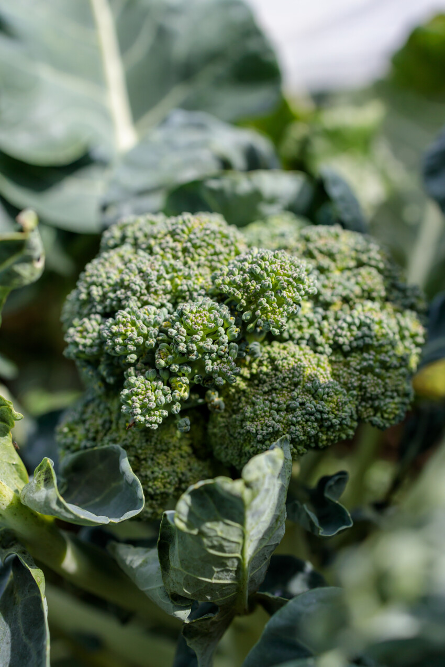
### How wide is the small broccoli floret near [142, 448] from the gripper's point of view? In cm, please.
roughly 6.1 cm

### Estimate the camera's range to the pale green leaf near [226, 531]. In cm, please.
roughly 19.8 cm

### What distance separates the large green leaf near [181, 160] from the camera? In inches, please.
roughly 12.9 in

